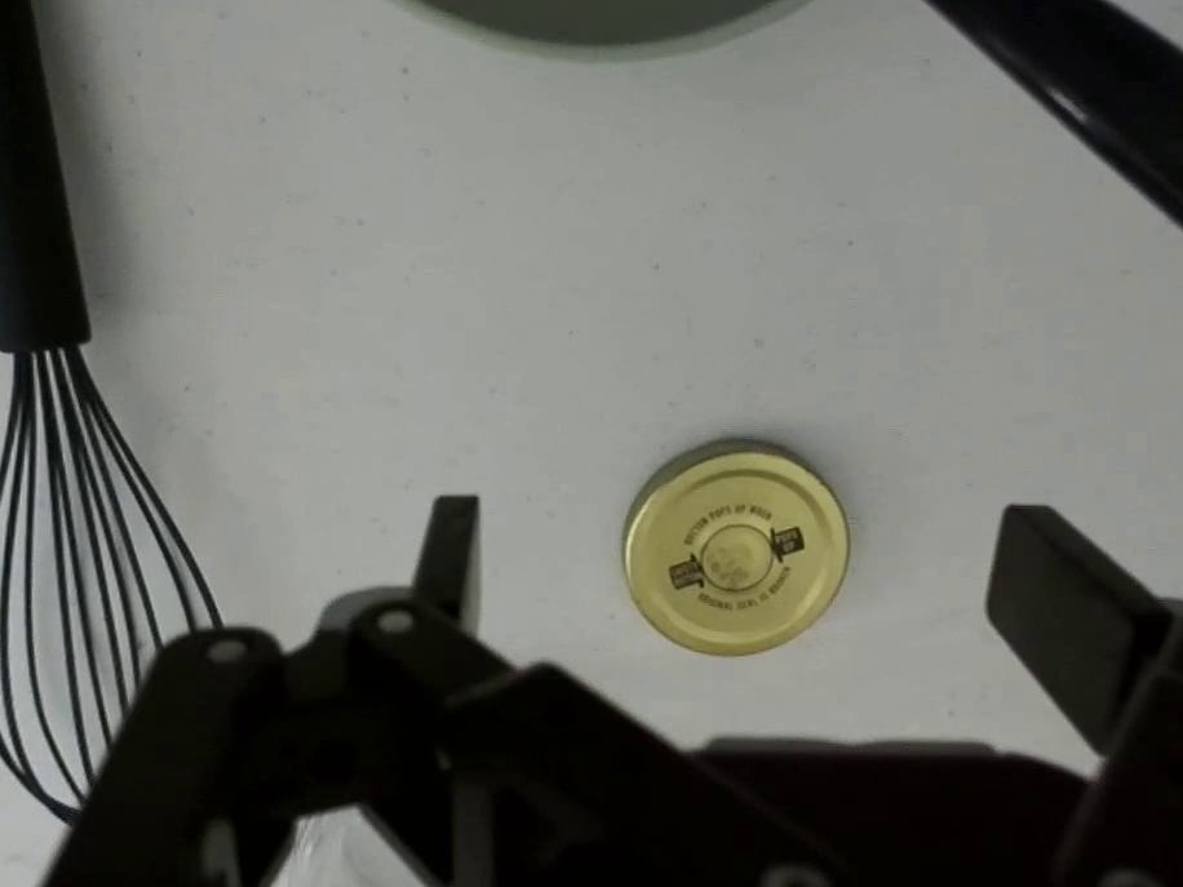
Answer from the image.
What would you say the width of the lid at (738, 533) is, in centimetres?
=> approximately 6.5 cm
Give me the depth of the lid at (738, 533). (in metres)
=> approximately 0.274 m
